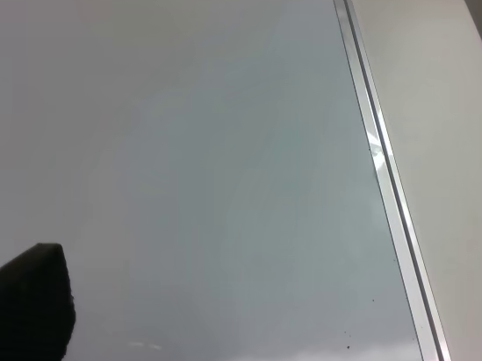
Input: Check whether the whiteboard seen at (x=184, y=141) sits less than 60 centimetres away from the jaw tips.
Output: yes
